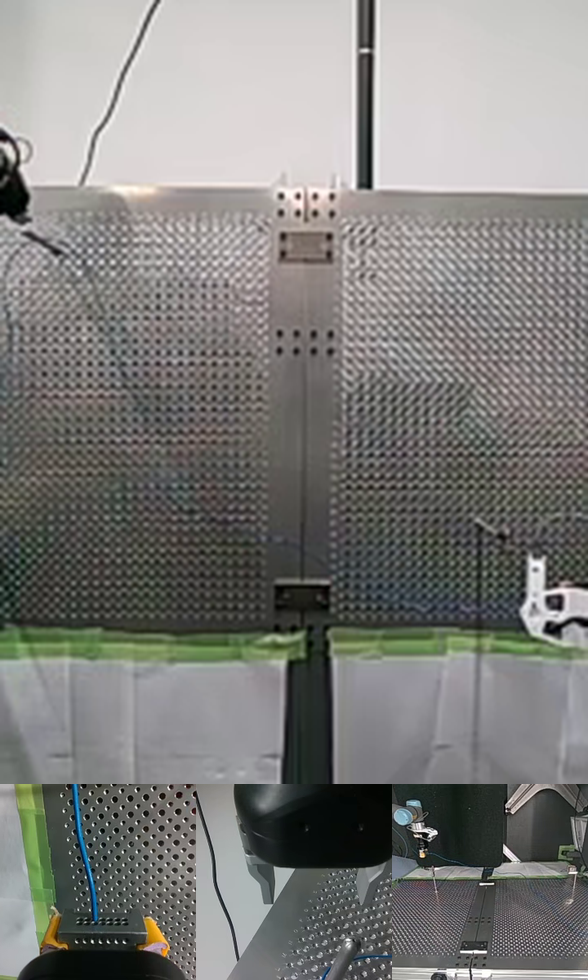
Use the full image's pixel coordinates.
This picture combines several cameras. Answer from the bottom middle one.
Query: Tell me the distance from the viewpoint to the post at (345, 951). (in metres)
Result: 0.173 m
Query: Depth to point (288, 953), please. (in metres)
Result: 0.327 m
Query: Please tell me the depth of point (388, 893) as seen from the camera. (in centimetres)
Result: 41.0 cm
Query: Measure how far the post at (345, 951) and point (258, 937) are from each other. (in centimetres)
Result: 18.9 cm
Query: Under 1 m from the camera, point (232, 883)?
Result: yes
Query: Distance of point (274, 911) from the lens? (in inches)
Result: 14.5 in
